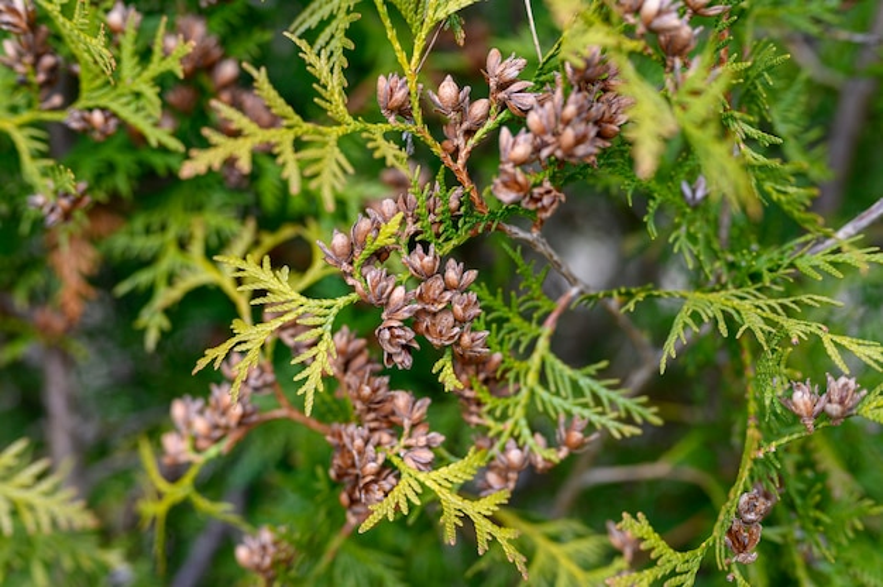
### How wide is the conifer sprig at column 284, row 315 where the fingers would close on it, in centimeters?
4.0 centimetres.

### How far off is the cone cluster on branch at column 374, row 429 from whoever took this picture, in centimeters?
34.7 centimetres.

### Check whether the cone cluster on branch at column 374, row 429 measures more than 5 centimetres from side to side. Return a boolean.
False

